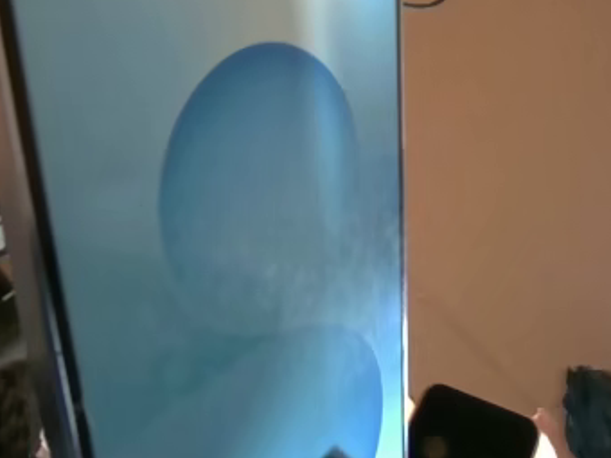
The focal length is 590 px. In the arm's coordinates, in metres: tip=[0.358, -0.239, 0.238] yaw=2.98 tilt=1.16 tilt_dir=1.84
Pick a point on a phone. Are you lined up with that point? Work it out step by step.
Phone: at (209, 185)
Going straight down, the gripper lands at: (309, 392)
Offset right in the image ≈ 0.012 m, ignoring height (the point only appears left of the landing spot because of the viewpoint)
Offset up in the image ≈ 0.025 m
Image right, in the arm's axes = (cos(yaw), sin(yaw)) = (cos(2.98), sin(2.98)) = (-0.987, 0.161)
Image up, in the arm's axes = (-sin(yaw), cos(yaw)) = (-0.161, -0.987)
Move = offset right × image right + offset up × image up = 0.012 × (-0.987, 0.161) + 0.025 × (-0.161, -0.987) = (-0.016, -0.023) m
Goal = tip + move = (0.358, -0.239) + (-0.016, -0.023) = (0.342, -0.262) m
Distance to move = √((-0.016)² + (-0.023)²) = 0.028 m
Lined up (within 0.02 m)? 0.028 ≥ 0.02, so no
